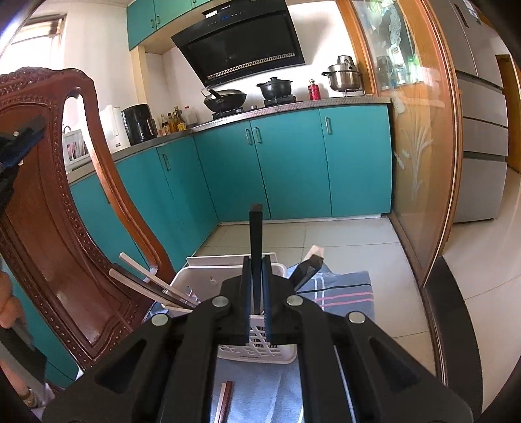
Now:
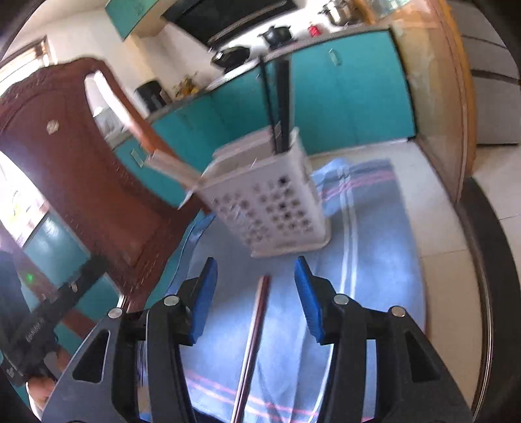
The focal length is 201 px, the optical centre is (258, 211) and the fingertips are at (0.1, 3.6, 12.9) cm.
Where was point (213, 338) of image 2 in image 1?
out of view
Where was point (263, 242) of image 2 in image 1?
[229, 351]
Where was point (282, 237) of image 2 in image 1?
[248, 353]
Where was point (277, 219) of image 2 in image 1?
[247, 345]
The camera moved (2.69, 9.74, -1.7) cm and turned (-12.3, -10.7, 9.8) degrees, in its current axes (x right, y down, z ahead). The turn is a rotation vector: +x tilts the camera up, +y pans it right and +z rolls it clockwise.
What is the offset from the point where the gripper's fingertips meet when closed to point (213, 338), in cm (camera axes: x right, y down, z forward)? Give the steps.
In image 1: out of view, so can't triangulate
Depth ≈ 21.4 cm
Right of the camera ≈ -5.8 cm
Down from the camera ≈ 16.2 cm
Offset = (right, down, depth) - fingertips = (-5.8, 16.2, 21.4) - (0.1, 3.6, 12.9) = (-5.9, 12.6, 8.5) cm
If I closed now, would that point be between the fingertips? no
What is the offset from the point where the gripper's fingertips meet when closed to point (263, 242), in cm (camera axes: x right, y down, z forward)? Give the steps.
In image 1: (229, 351)
Lens distortion: too large to triangulate
Depth ≈ 27.7 cm
Right of the camera = (x - centre x) × depth / focal length = (263 - 258) × 27.7 / 201 = 0.7 cm
Down from the camera = (y - centre y) × depth / focal length = (242 - 211) × 27.7 / 201 = 4.3 cm
Offset = (right, down, depth) - fingertips = (0.7, 4.3, 27.7) - (0.1, 3.6, 12.9) = (0.6, 0.7, 14.8) cm
If I closed now, would that point be between the fingertips? no
